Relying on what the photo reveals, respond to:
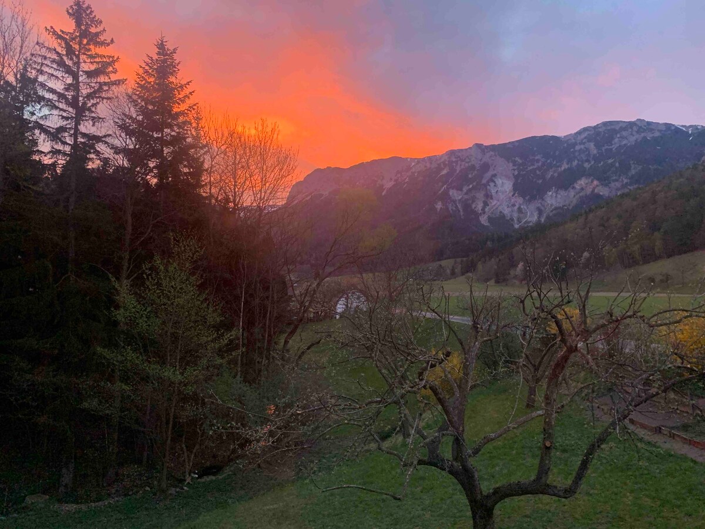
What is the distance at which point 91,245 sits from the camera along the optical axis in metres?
15.2

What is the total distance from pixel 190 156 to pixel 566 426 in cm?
1804

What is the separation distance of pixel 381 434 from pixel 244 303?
346 inches

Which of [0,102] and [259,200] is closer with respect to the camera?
[0,102]

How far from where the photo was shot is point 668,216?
49.2m

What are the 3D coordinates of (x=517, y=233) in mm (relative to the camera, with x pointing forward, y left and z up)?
(76312, -31609, 5895)

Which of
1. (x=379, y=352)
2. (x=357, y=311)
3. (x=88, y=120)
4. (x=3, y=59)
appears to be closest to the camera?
(x=379, y=352)

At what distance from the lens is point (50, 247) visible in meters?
14.6

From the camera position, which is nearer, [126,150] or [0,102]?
[0,102]

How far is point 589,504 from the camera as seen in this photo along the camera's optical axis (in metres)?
8.27

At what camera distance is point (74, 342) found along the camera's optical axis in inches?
552

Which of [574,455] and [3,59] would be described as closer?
[574,455]

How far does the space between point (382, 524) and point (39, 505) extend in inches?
456

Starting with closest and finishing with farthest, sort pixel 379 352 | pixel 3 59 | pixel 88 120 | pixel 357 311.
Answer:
1. pixel 379 352
2. pixel 357 311
3. pixel 3 59
4. pixel 88 120

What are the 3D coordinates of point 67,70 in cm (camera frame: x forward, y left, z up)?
(1502, 1073, 730)

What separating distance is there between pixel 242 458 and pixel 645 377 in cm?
1467

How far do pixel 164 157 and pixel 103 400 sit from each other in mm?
10171

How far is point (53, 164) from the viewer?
15.4 meters

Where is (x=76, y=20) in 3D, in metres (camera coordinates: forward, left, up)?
(15.15, 10.49, 9.26)

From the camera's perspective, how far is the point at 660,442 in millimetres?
9969

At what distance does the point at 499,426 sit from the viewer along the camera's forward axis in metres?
14.9

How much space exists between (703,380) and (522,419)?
2.37m

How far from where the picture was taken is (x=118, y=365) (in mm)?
13531
